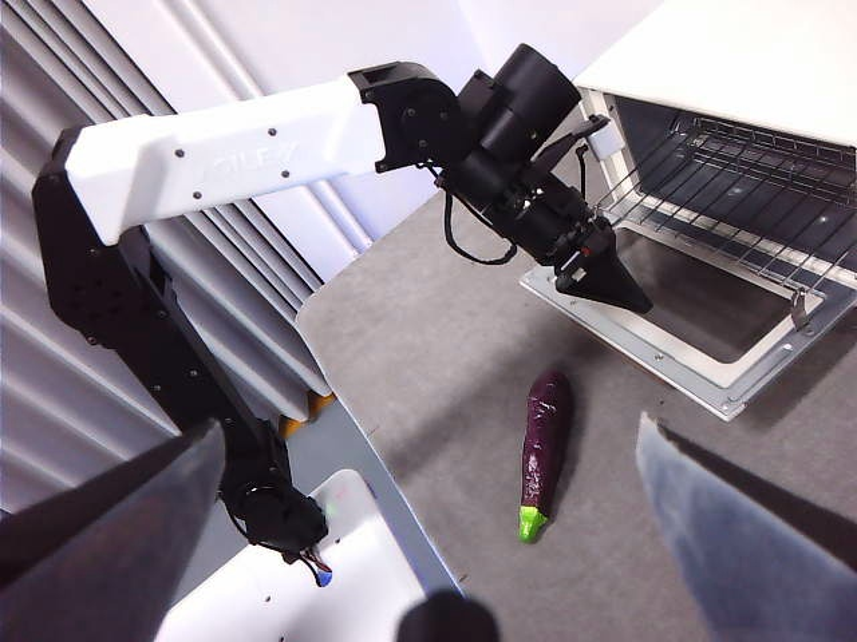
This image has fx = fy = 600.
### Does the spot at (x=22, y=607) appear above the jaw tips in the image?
No.

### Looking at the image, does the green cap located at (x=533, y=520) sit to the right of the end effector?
yes

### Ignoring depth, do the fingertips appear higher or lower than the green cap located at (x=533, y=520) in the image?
Higher.

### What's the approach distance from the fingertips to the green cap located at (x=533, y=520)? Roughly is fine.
Approx. 32 centimetres.

